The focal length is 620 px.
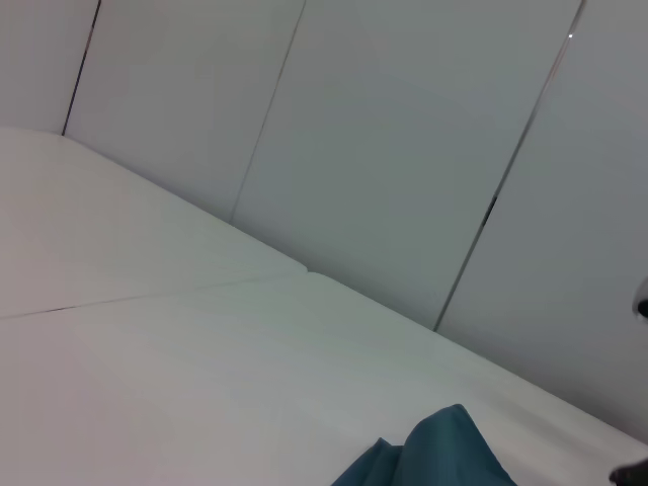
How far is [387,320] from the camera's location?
2.731 ft

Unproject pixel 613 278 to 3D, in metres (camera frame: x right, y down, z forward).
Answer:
(0.373, 0.040, 0.785)

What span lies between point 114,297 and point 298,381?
19.2cm

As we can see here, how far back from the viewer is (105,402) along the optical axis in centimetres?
42.2

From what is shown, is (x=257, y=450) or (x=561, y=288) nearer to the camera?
(x=257, y=450)

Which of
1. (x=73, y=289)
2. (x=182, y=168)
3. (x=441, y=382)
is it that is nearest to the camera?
(x=73, y=289)

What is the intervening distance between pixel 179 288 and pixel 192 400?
22.7 centimetres

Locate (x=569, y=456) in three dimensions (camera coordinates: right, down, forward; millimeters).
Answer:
(254, 210, 626)

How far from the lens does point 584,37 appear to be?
2.578 ft

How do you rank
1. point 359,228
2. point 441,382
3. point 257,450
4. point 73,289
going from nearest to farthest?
point 257,450 → point 73,289 → point 441,382 → point 359,228

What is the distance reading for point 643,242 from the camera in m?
0.768

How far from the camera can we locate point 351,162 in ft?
3.075

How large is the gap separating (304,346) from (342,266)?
0.325 meters

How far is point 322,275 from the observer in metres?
0.927

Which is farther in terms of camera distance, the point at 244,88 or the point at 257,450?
the point at 244,88

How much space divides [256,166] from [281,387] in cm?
54.6

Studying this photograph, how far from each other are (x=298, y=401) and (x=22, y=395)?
0.709 ft

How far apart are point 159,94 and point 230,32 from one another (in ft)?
0.569

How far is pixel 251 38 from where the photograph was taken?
1006mm

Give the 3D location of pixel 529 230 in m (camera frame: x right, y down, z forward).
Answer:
(0.282, -0.023, 0.827)

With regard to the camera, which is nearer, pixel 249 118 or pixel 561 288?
pixel 561 288

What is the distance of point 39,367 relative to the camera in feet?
1.422

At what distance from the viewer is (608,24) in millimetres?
773
